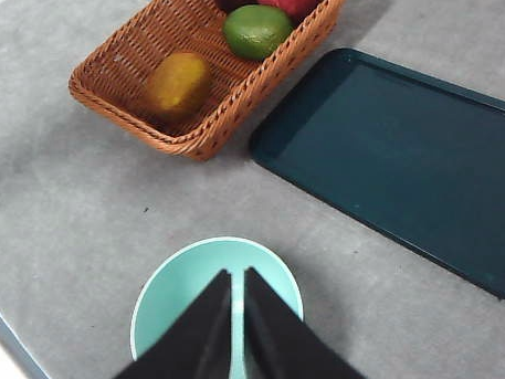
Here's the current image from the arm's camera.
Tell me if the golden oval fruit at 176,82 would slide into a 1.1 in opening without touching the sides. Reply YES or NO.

NO

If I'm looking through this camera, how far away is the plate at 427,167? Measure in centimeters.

42.0

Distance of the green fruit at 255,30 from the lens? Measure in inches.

19.4

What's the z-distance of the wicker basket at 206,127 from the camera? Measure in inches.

16.9

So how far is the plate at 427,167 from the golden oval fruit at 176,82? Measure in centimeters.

24.2

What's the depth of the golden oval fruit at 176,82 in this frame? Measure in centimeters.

48.4

